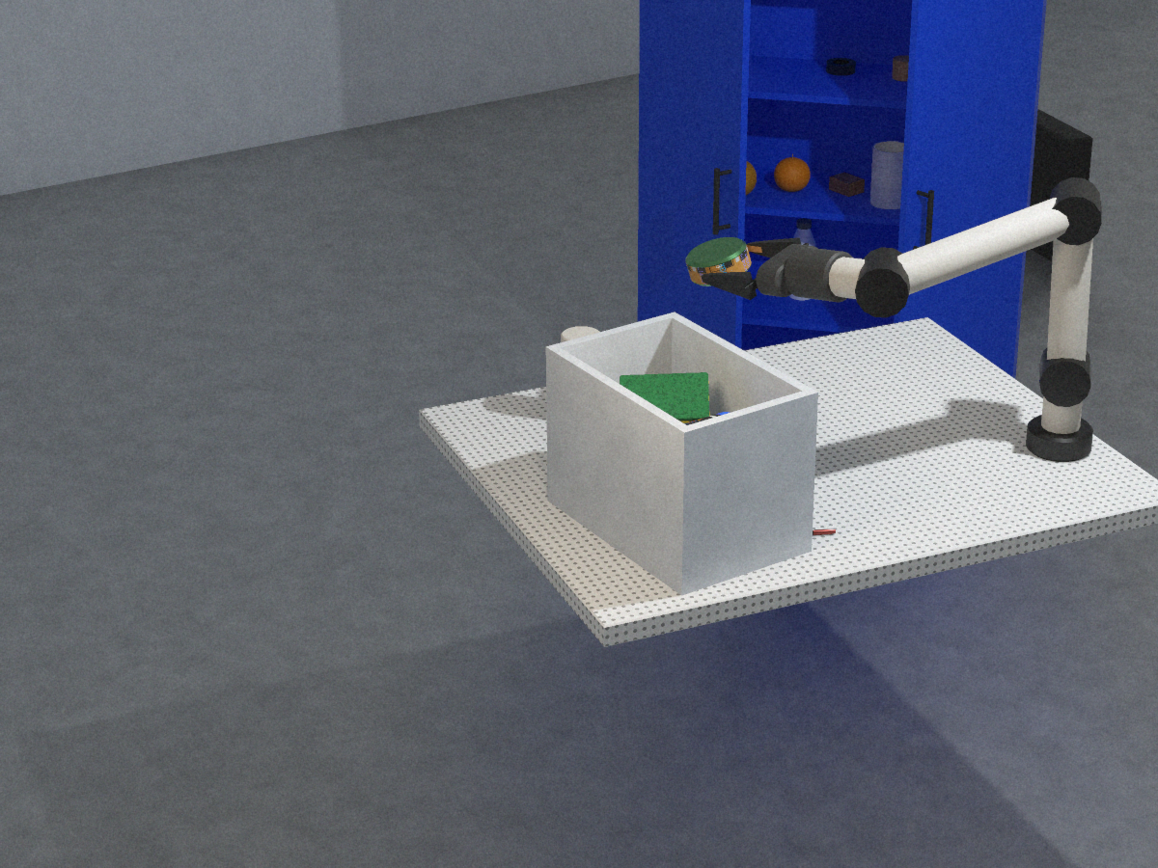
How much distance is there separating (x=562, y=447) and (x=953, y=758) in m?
1.08

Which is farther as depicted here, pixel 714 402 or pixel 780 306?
pixel 780 306

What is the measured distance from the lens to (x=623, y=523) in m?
2.98

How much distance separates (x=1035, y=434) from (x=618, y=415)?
64.3cm

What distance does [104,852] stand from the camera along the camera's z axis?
11.784 ft

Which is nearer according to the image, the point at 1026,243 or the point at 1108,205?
the point at 1026,243

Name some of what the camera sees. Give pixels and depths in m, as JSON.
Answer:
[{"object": "can", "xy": [718, 257], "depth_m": 3.209}]

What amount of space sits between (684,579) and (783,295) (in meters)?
0.44

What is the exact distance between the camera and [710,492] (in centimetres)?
287.2

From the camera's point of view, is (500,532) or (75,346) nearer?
(500,532)

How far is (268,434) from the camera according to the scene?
487.5 centimetres

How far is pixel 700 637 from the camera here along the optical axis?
4147 millimetres

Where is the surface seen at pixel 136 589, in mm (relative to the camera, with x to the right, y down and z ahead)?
(-794, 280, 4305)

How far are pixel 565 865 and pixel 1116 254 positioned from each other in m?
2.76

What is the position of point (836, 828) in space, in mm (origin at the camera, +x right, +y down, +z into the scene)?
(390, 599, 3636)

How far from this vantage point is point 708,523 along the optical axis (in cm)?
288.9

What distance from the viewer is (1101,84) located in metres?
6.93

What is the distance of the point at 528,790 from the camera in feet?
12.24
